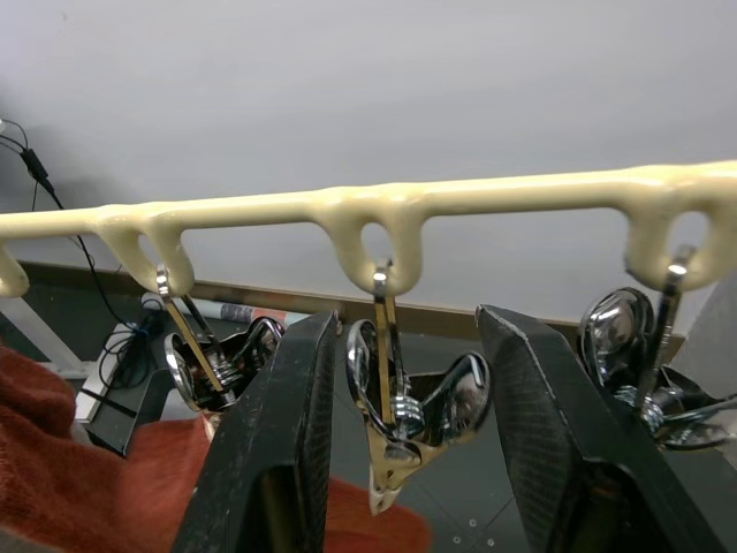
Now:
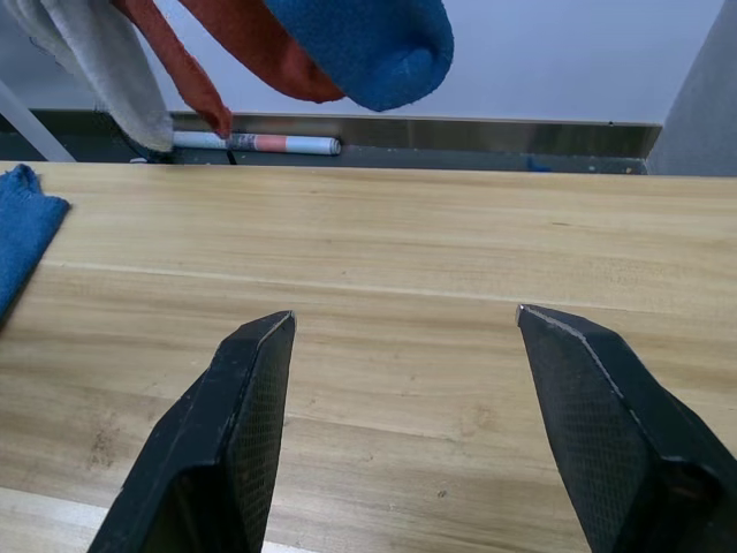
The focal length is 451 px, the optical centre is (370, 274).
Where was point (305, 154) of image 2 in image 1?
hidden
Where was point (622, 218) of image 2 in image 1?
out of view
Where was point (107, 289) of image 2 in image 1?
out of view
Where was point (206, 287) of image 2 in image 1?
out of view
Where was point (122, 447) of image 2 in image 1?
out of view
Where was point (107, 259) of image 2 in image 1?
out of view
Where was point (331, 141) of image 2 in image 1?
hidden
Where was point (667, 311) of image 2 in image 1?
out of view
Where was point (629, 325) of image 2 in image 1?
out of view
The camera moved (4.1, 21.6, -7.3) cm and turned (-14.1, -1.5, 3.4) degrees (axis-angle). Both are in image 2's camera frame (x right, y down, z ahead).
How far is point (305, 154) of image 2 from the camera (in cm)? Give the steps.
Match in image 1: hidden, so can't triangulate
Estimated depth ≈ 132.5 cm
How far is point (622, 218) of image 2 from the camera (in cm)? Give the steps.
Match in image 1: out of view, so can't triangulate
Estimated depth ≈ 30.4 cm
